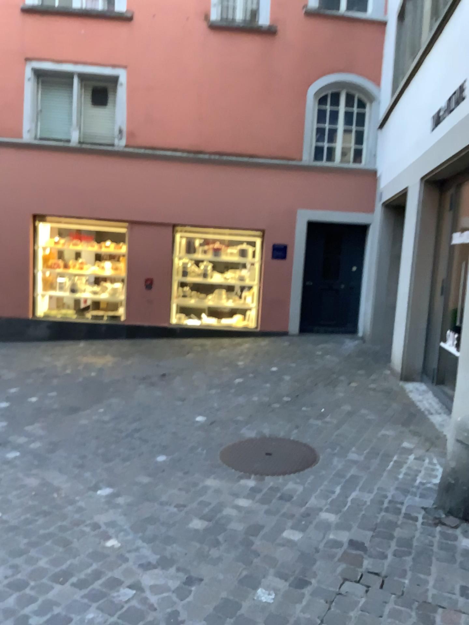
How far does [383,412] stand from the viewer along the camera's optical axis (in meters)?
4.94

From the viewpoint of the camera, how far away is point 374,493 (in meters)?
3.19

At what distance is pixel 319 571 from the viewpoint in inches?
93.4

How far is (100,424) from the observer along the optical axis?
4523 mm

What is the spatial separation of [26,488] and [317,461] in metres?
1.94

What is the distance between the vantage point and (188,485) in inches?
130

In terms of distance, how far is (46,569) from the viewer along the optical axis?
2.34 metres

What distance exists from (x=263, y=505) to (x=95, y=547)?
978 mm

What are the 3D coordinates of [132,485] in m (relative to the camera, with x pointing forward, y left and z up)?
(3.30, 0.64, -1.14)

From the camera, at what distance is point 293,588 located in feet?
7.38

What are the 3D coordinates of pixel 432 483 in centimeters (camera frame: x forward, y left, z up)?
(335, -127, -114)

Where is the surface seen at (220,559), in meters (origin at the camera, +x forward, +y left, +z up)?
(2.47, 0.06, -1.20)

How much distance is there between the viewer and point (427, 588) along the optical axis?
2.25 m

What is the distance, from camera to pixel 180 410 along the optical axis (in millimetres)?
4977
